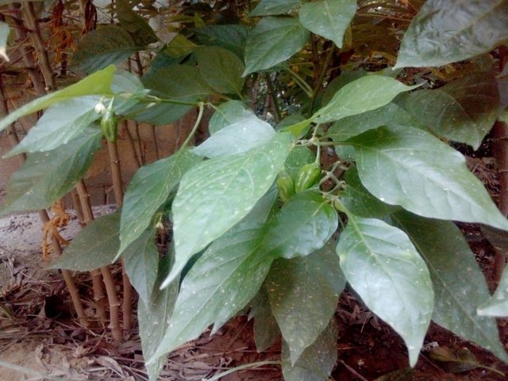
[INFO] farther item, the unripe pepper @ <109, 124> vs the green leaf @ <221, 195>: the unripe pepper
[INFO] range to the glossy leaf surface @ <389, 278>: 0.460 m
[INFO] proximity winner point <340, 13> vs point <219, 189>: point <219, 189>
[INFO] camera-to-point <479, 105> distance: 0.604 m
[INFO] point <209, 75> z-depth: 0.714 m
